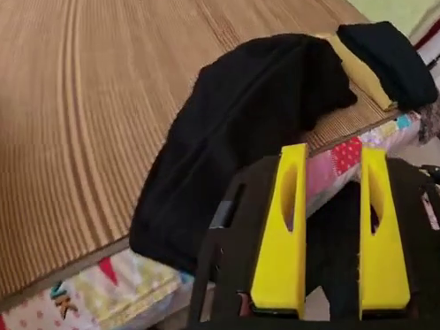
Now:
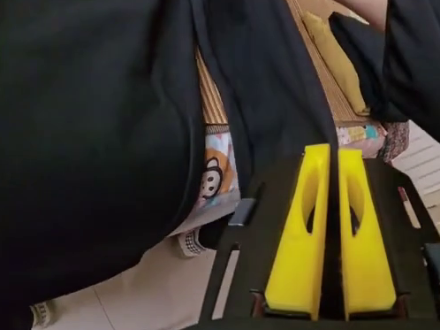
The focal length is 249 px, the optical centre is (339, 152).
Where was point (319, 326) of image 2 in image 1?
on the gripper
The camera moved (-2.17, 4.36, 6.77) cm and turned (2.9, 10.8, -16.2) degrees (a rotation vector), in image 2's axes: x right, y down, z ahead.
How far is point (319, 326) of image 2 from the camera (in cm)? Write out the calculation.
Same point in image 1: it moves with the camera, so can't triangulate
Estimated depth ≈ 4.9 cm
